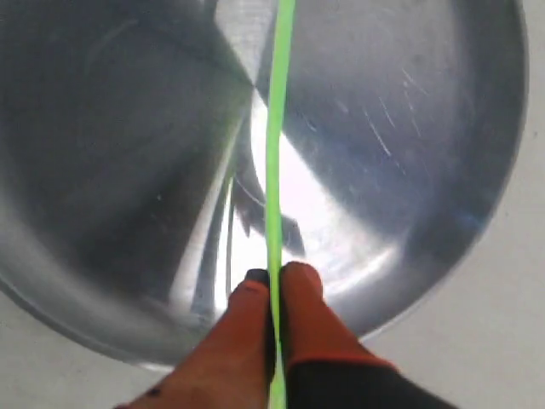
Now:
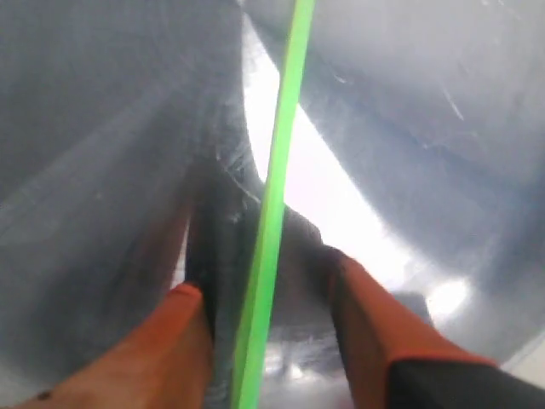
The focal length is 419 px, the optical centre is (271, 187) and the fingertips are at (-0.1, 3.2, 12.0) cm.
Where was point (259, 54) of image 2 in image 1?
[262, 110]
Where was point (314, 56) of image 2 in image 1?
[296, 114]
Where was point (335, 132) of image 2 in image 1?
[310, 161]
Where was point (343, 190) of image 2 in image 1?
[315, 195]
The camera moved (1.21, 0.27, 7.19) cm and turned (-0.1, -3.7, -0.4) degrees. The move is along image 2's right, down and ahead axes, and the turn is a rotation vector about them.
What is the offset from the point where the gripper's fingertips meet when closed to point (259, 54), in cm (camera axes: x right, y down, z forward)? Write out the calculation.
Same point in image 1: (262, 110)
Lens distortion: small
With the camera's turn undone = (262, 110) rotated by (0.1, 3.7, 0.4) degrees = (290, 109)
Parallax in y = 109 - 54 = 55 px
Pixels from centre = 109 - 187 = -78 px
Depth = (focal length * move down - pixels from centre * move ahead) / parallax = (419 * 0.27 - (-78) * 7.19) / 55 = (113.13 - (-560.82)) / 55 = 673.95 / 55 = 12.3 cm
Right of the camera = (x - centre x) * depth / focal length = (259 - 271) * 12.3 / 419 = -0.4 cm
Down from the camera = (y - centre y) * depth / focal length = (54 - 187) * 12.3 / 419 = -3.9 cm
Offset = (right, down, depth) - fingertips = (-0.4, -3.9, 12.3) - (-0.1, 3.2, 12.0) = (-0.3, -7.1, 0.3) cm
Between the fingers? no
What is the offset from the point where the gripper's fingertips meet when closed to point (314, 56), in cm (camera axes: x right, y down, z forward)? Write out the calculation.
Same point in image 1: (296, 114)
Lens distortion: small
With the camera's turn undone = (296, 114) rotated by (0.1, 3.7, 0.4) degrees = (324, 113)
Parallax in y = 113 - 56 = 57 px
Pixels from centre = 113 - 187 = -74 px
Depth = (focal length * move down - pixels from centre * move ahead) / parallax = (419 * 0.27 - (-74) * 7.19) / 57 = (113.13 - (-532.06)) / 57 = 645.19 / 57 = 11.3 cm
Right of the camera = (x - centre x) * depth / focal length = (314 - 271) * 11.3 / 419 = 1.2 cm
Down from the camera = (y - centre y) * depth / focal length = (56 - 187) * 11.3 / 419 = -3.5 cm
Offset = (right, down, depth) - fingertips = (1.2, -3.5, 11.3) - (-0.1, 3.2, 12.0) = (1.3, -6.7, -0.7) cm
Between the fingers? no
